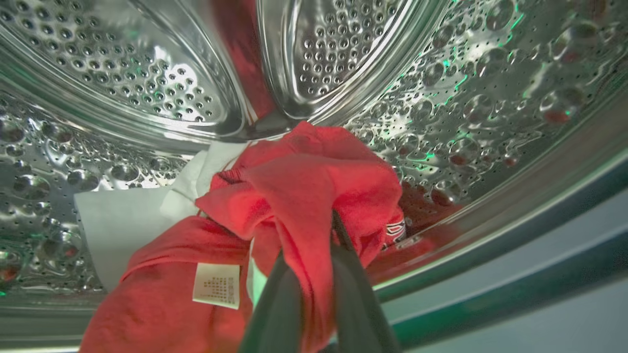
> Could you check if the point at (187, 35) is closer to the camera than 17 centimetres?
no
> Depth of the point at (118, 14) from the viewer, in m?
0.206 metres
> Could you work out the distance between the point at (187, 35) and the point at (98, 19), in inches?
2.9 inches
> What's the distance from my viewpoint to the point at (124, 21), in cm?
21.1 centimetres
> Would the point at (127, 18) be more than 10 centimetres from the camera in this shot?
yes
